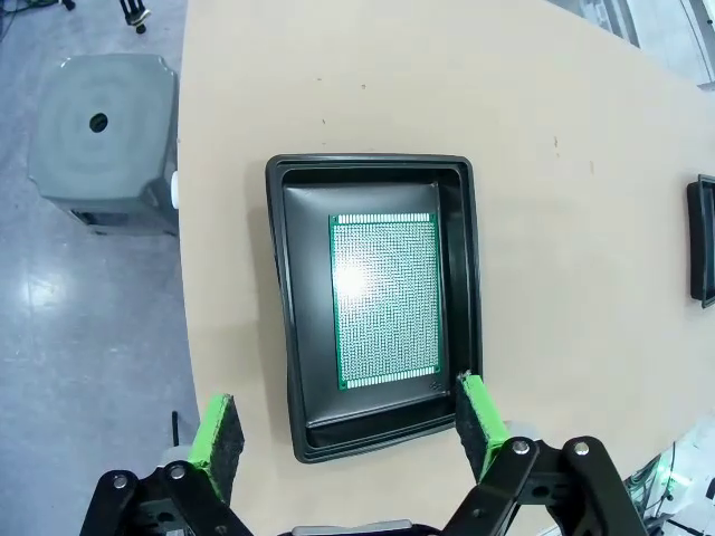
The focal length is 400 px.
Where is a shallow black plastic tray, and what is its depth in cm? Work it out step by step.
Location: (336, 423)
Endpoints: (367, 155), (389, 444)
Apparent size = √((389 - 367)² + (444 - 155)²) = 290 px
Actual size ≈ 18.9 cm
Distance = focal length · actual size / apparent size = 400 · 18.9 / 290 = 26.1 cm
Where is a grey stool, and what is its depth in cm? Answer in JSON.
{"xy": [103, 147], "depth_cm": 59.4}
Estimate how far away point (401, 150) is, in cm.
28.3
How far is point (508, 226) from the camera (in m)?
0.319
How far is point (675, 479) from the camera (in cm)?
66.4
